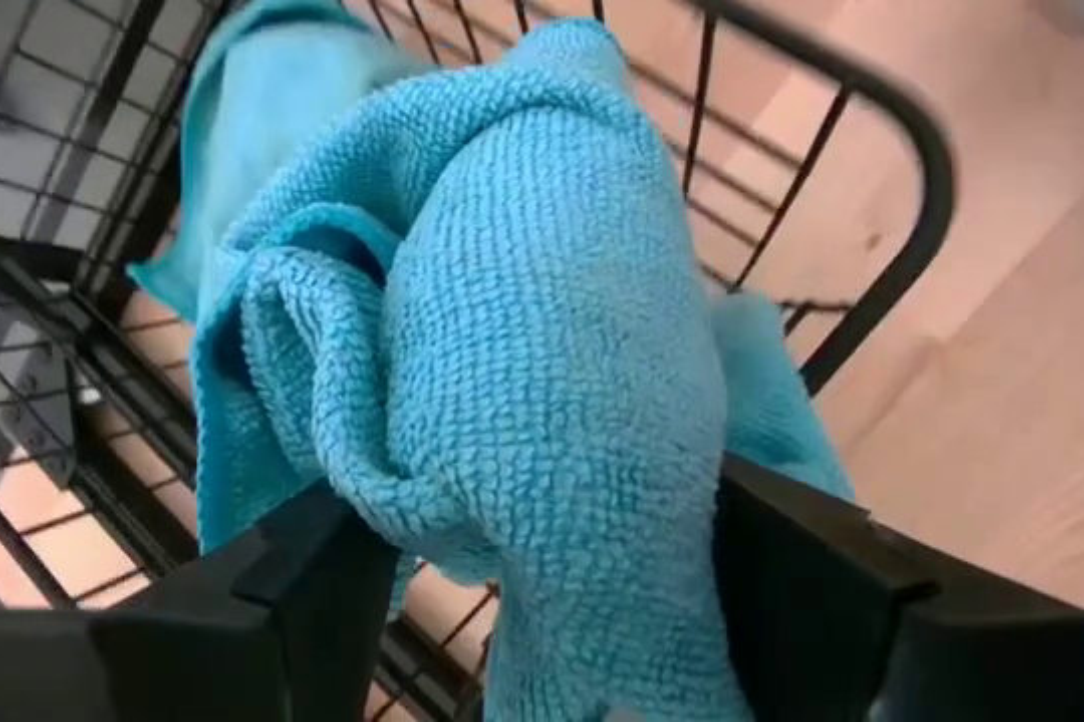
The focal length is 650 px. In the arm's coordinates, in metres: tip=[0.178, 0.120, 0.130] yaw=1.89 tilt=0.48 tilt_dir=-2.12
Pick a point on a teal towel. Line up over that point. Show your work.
Teal towel: at (510, 341)
Where the gripper would land: (535, 480)
Gap right in the picture ≈ 0.005 m, ignoring height (the point only appears left of the landing spot because of the viewpoint)
Gap up in the picture ≈ 0.022 m
Picture right, in the arm's axes = (cos(yaw), sin(yaw)) = (cos(1.89), sin(1.89)) = (-0.314, 0.949)
Picture up, in the arm's axes = (-sin(yaw), cos(yaw)) = (-0.949, -0.314)
Move = gap right × picture right + gap up × picture up = 0.005 × (-0.314, 0.949) + 0.022 × (-0.949, -0.314) = (-0.022, -0.002) m
Target = tip + move = (0.178, 0.120) + (-0.022, -0.002) = (0.156, 0.118) m
Distance to move = √((-0.022)² + (-0.002)²) = 0.022 m
Lined up to begin with (within 0.02 m)? 0.022 ≥ 0.02, so no
